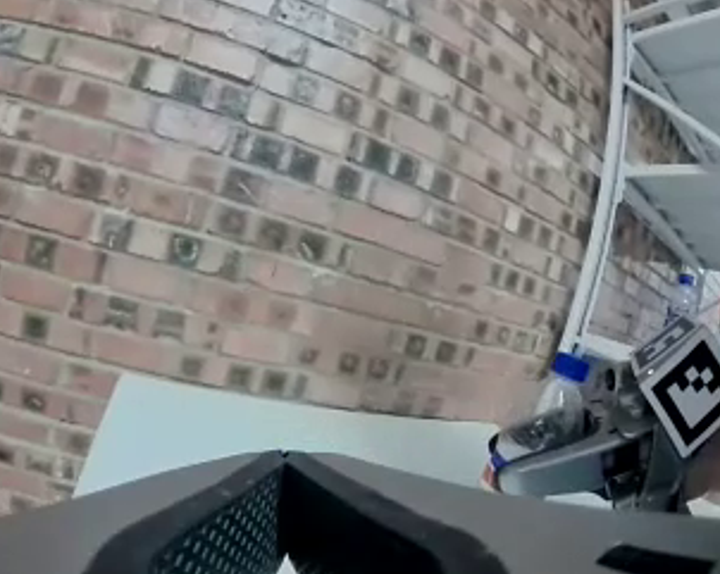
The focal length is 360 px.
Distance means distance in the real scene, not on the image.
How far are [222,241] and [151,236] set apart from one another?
0.11 meters

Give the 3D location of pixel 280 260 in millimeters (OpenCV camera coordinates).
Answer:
(-127, -42, 564)

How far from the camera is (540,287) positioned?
843 mm

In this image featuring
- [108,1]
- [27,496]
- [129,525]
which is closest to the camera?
[129,525]

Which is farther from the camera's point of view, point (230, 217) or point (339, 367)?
point (339, 367)

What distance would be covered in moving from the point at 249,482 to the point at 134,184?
1.652ft

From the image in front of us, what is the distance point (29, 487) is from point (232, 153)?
69.5 cm

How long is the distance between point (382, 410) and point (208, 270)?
43.3cm

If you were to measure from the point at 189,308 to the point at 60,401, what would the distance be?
0.890 ft

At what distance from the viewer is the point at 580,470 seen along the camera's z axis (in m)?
0.24

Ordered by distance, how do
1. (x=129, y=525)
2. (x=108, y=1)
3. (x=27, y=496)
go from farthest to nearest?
(x=27, y=496)
(x=108, y=1)
(x=129, y=525)

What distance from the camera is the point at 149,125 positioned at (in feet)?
1.44

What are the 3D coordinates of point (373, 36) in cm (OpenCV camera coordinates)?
(3.8, -44.3, 56.3)

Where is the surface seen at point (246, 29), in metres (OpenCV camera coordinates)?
(-0.166, -0.411, 0.471)

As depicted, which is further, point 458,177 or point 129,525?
point 458,177

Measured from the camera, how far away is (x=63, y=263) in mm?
417

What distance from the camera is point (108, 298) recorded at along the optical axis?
1.497 ft

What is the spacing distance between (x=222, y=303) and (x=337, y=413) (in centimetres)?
29.7

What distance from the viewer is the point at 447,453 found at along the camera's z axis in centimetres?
68.4

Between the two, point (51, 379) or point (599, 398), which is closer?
point (599, 398)

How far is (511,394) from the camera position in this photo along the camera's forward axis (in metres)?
0.87

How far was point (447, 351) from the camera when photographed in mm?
749

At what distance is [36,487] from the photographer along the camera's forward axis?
44.1 cm
